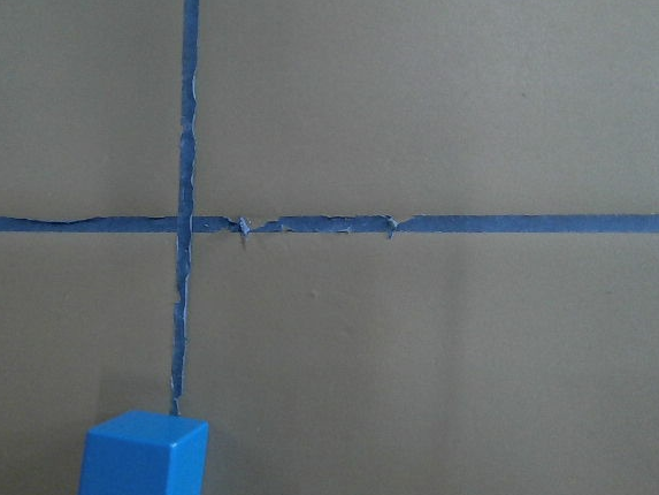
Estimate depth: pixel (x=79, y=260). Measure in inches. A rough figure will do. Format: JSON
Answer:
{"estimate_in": 13}
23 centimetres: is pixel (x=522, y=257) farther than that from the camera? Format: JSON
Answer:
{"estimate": true}
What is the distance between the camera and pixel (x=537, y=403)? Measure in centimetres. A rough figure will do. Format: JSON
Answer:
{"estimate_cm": 29}
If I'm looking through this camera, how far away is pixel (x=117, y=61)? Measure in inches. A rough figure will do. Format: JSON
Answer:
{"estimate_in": 13}
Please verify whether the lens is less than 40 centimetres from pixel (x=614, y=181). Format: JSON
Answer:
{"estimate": true}
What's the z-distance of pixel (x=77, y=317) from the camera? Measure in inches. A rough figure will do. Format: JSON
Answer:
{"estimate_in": 13}
